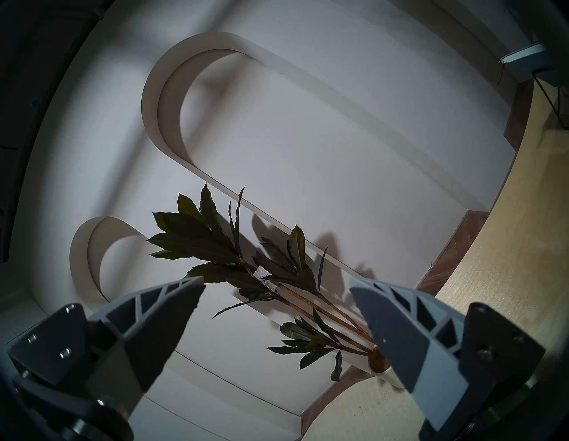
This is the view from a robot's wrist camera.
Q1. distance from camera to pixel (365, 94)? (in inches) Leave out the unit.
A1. 43.3

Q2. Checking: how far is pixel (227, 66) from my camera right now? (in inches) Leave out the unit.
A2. 50.4

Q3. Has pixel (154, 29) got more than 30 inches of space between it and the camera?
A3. yes

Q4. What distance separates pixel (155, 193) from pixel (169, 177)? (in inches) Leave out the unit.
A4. 5.1

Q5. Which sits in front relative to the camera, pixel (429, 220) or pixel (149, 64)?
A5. pixel (149, 64)

